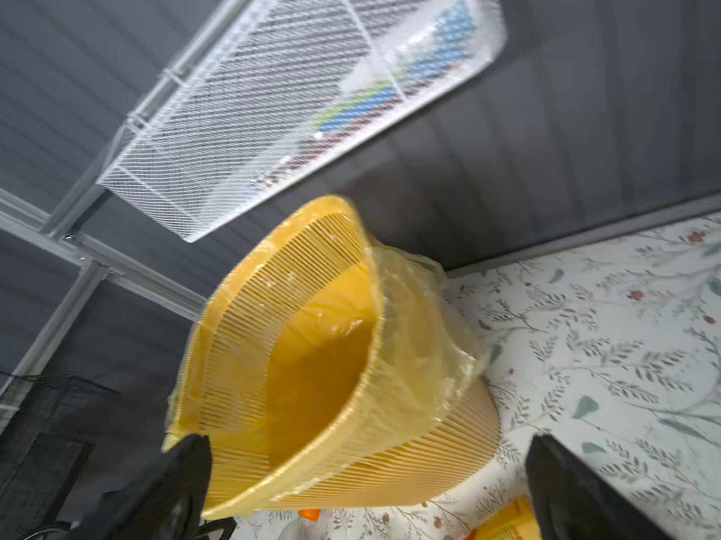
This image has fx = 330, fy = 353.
> Work out how far the point at (x=429, y=509) is from the camera's viewpoint. No need to be exact.
~0.42 m
> Work out how far the point at (x=189, y=451) is from the point at (x=193, y=134). No need to be exact.
~0.38 m
> Pick the nearer of the point at (x=369, y=70) and the point at (x=571, y=159).
the point at (x=369, y=70)
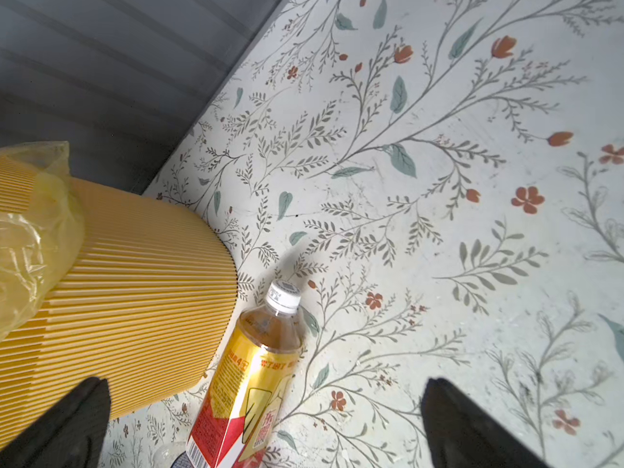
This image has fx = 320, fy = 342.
> Work out how far the point at (x=54, y=228) is from the camera's viewpoint. No need to be exact.
~0.20 m
> Work out how far the point at (x=305, y=449) is from the point at (x=54, y=228). No need to be exact.
~0.28 m
> Pick the nearer of the point at (x=286, y=146) and the point at (x=375, y=226).
the point at (x=375, y=226)
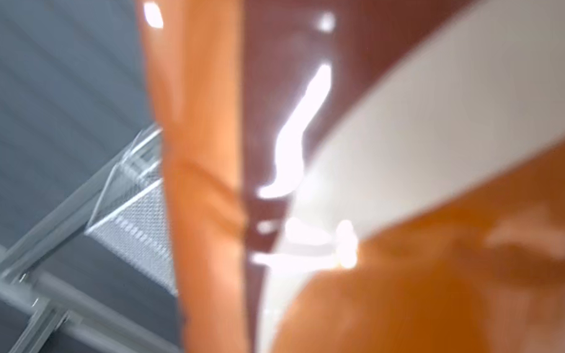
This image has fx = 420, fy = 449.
> Work out how far the point at (x=22, y=63) is from the camera's viewpoint. No need to be exact.
~0.50 m
> Work out how far the point at (x=82, y=180) is from the point at (x=44, y=67). No need to be exact.
~0.15 m
> Pick the nearer of the point at (x=82, y=180) and the point at (x=56, y=30).
the point at (x=56, y=30)
